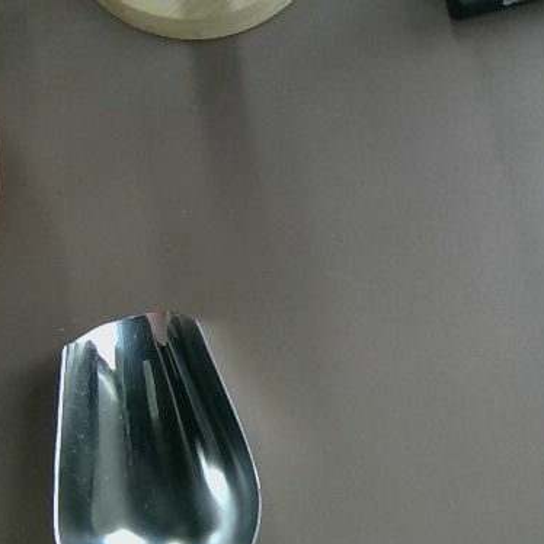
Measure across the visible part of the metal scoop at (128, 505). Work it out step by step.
Physical span ≈ 9.8 cm
Endpoints: (54, 505), (261, 505)
Apparent span = 261 - 54 = 207 px
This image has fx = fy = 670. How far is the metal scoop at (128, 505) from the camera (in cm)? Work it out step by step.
Depth = focal length * physical span / apparent span = 670 * 9.8 / 207 = 31.7 cm
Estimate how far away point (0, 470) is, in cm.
35.3
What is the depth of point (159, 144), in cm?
35.9
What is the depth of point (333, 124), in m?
0.359
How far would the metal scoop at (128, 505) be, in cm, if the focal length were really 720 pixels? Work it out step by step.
Depth = focal length * physical span / apparent span = 720 * 9.8 / 207 = 34.1 cm
